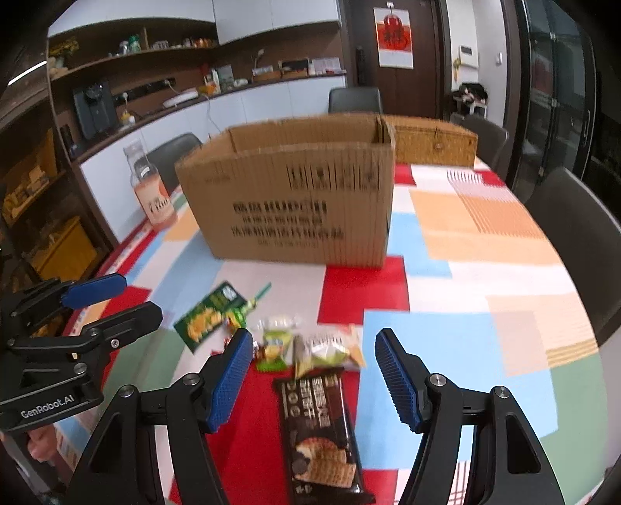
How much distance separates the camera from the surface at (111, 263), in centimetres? 36.3
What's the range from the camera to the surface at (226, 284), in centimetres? 27.9
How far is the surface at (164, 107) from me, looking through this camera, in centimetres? 103.9
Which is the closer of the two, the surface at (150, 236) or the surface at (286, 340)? surface at (286, 340)
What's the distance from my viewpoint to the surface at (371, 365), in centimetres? 20.0
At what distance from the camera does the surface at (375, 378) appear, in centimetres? 19.1
